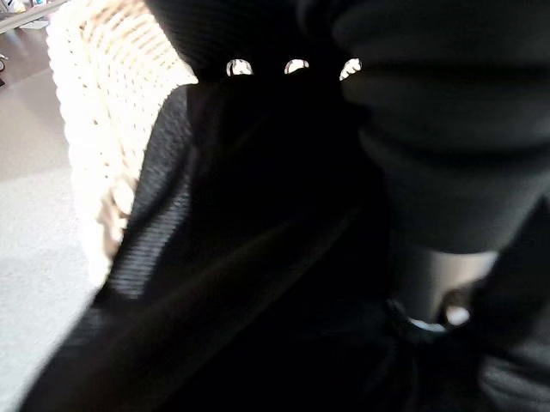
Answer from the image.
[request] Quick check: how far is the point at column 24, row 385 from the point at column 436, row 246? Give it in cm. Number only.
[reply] 21.8
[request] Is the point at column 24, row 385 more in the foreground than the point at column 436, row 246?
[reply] No.
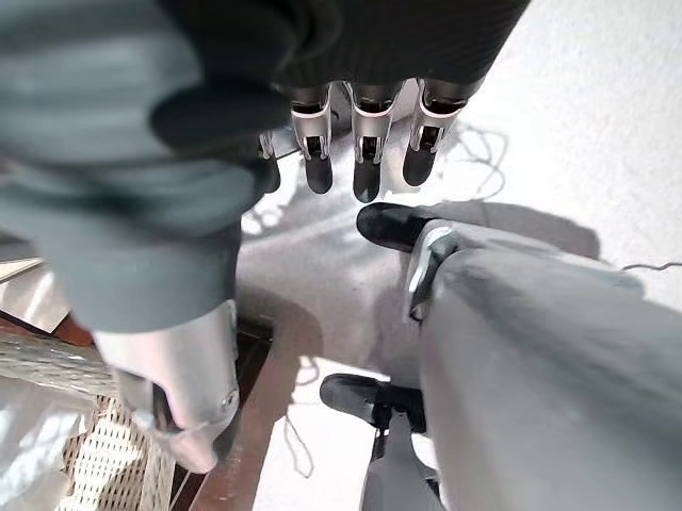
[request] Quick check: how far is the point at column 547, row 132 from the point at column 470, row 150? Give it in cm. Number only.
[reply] 11.9
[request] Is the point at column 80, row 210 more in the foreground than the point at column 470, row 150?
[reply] Yes.
